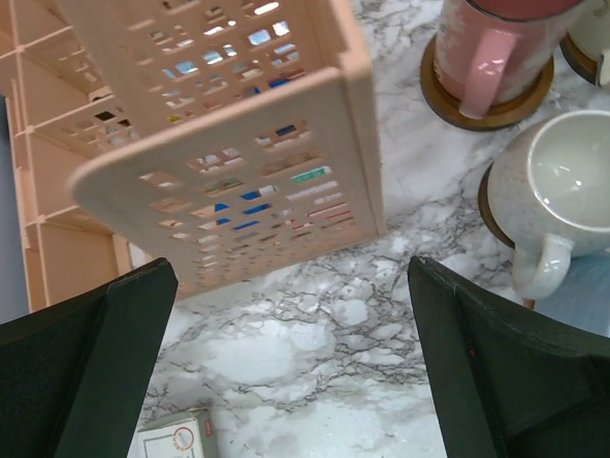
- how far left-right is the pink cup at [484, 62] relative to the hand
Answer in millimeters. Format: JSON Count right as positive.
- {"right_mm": 112}
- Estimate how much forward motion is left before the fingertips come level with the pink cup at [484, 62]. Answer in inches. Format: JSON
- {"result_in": 5.6}
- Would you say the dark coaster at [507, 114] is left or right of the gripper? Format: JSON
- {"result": "right"}
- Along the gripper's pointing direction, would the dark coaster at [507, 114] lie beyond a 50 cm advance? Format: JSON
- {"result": false}
